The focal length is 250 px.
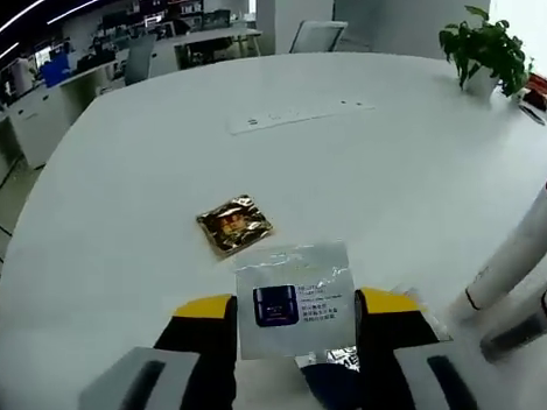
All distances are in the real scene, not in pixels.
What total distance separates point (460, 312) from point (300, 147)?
0.293 m

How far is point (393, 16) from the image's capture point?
193.4 centimetres

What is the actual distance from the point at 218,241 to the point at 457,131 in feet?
1.603

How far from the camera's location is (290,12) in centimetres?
202.3

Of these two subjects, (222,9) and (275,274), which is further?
(222,9)

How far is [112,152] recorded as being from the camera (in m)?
0.381

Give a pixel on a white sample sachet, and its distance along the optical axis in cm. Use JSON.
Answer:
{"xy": [296, 288], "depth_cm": 11.6}

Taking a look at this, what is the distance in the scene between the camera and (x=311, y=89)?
52.9 cm

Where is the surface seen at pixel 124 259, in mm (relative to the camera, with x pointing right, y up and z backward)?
(-159, -61, -223)

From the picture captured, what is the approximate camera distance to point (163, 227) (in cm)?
25.4

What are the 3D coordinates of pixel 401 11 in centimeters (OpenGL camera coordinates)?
(137.6, 211.7, -179.9)

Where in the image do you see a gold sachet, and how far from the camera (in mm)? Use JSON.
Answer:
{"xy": [235, 225], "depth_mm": 252}

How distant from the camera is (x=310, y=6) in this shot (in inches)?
80.07

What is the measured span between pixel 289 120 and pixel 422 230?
0.942ft

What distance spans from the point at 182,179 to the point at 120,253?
0.128 meters

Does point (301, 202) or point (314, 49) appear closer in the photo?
point (301, 202)

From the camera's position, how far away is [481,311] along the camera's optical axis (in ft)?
0.430

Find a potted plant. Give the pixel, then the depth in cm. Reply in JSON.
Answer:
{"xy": [486, 47], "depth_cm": 43.1}

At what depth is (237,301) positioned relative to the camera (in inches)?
4.52

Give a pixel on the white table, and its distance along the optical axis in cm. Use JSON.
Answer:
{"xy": [384, 170], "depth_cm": 30.3}

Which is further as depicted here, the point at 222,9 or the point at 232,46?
the point at 222,9

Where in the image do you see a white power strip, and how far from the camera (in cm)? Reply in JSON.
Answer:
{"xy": [296, 115], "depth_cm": 42.6}
